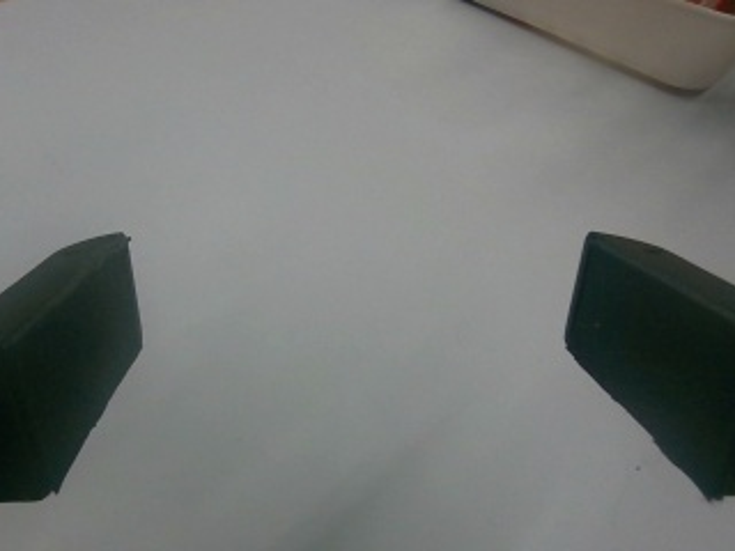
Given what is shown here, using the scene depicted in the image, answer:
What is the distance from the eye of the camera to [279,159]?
0.826 feet

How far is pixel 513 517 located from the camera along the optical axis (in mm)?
155

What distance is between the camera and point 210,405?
0.533ft

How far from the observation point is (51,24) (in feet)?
1.031

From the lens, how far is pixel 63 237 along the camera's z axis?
199mm

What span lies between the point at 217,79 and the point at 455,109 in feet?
0.478

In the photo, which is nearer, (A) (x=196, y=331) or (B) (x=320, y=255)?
(A) (x=196, y=331)

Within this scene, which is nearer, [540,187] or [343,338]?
[343,338]

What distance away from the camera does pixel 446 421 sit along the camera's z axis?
0.172 meters

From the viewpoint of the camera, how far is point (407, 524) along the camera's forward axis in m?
0.149

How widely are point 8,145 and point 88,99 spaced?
5.2 centimetres

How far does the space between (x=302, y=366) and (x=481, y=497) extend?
7.2 centimetres

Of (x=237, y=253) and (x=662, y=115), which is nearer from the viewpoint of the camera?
(x=237, y=253)

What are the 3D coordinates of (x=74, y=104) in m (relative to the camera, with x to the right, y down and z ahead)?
(-0.161, -0.094, 0.259)

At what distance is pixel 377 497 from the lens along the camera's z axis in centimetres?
15.2

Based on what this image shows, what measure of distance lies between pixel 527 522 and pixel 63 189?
9.00 inches

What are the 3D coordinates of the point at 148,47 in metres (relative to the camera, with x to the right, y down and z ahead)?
(-0.142, -0.148, 0.309)
